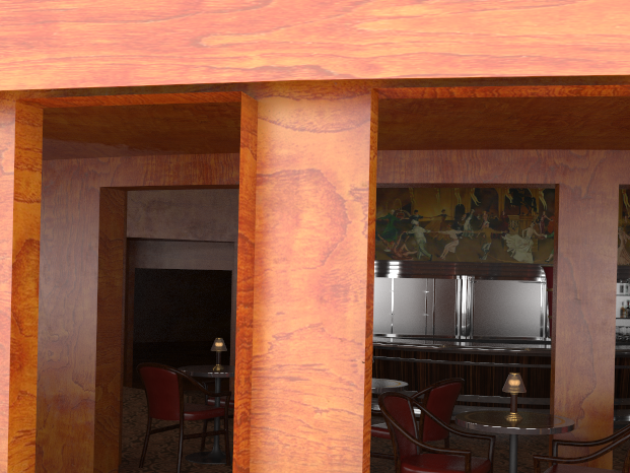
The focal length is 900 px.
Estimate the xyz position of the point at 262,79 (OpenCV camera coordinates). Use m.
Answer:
(-0.17, -0.49, 2.88)

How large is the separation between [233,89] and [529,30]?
1019 mm

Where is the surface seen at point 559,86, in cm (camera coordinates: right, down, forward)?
(75, -46, 275)

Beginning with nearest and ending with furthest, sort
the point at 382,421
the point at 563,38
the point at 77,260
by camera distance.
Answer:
1. the point at 563,38
2. the point at 77,260
3. the point at 382,421

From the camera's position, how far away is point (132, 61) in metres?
3.01

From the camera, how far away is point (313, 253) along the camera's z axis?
303 cm

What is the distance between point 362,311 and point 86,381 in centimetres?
369

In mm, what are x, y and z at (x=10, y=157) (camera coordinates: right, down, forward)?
(-1123, -288, 3383)

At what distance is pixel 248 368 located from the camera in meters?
3.02

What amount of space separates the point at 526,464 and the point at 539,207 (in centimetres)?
816

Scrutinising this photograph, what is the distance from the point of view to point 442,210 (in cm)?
1474

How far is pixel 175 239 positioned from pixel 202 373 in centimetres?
726

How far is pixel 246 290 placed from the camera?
9.84ft

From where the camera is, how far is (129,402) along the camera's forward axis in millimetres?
10368

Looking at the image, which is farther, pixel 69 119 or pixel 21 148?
pixel 69 119

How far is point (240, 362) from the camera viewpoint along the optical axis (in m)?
2.96

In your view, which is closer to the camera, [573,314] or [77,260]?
[573,314]

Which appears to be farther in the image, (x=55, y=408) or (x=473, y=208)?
(x=473, y=208)

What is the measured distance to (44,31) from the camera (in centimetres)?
311

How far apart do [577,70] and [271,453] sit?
158 cm

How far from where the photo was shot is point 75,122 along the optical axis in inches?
190

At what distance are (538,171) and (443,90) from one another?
103 inches

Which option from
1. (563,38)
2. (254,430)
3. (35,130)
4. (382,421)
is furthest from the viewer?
(382,421)
